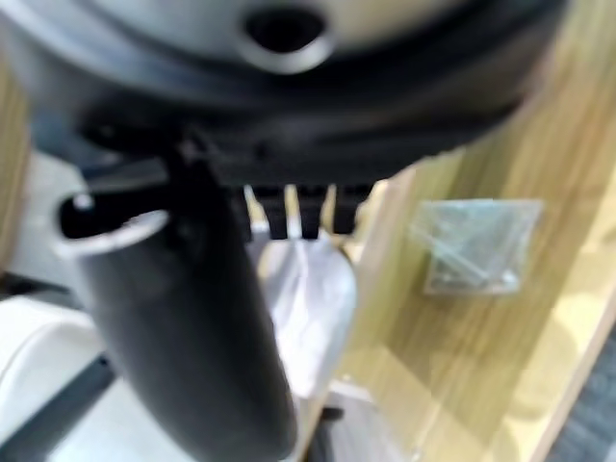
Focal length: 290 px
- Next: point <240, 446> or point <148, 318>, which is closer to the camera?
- point <148, 318>
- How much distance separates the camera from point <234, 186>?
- 2.7 in
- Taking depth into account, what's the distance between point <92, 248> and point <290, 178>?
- 1.6 in
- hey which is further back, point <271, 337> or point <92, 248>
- point <271, 337>
